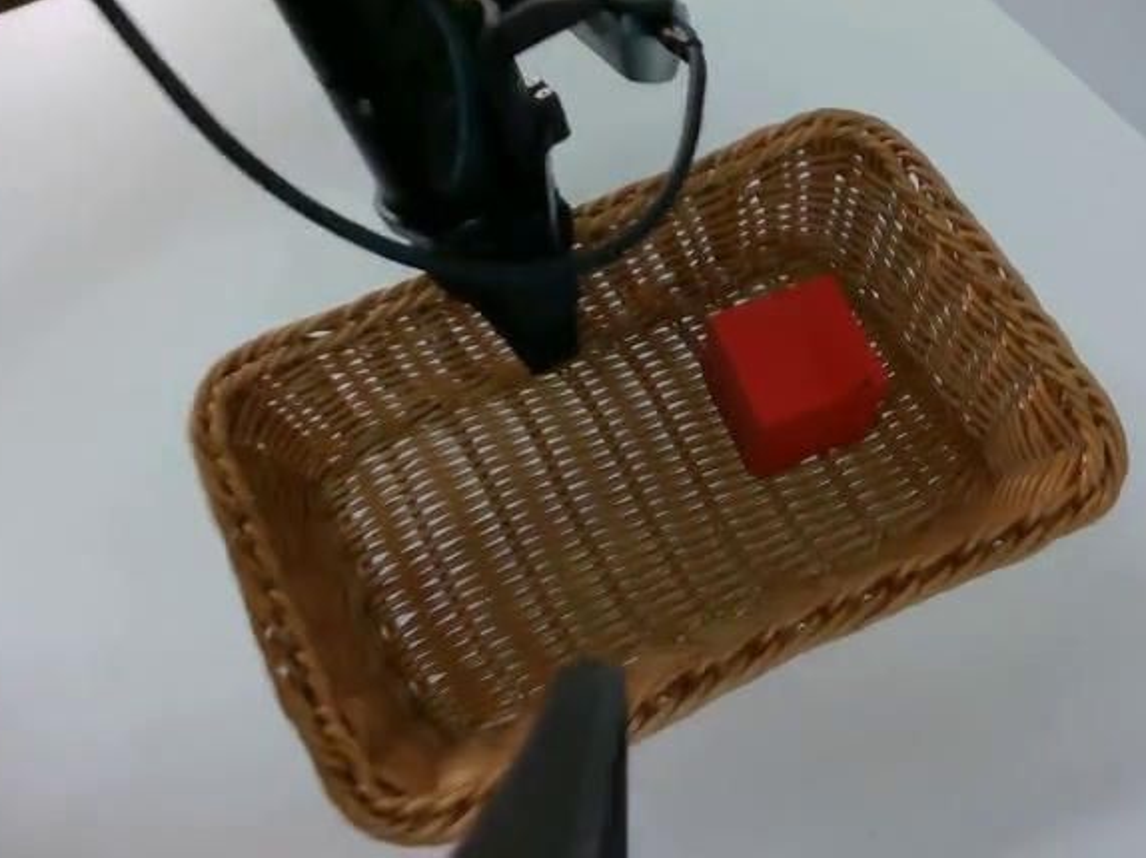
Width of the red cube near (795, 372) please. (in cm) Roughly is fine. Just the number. 7
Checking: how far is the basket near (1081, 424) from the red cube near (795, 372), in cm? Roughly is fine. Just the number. 11
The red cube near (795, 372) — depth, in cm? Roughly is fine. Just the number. 52
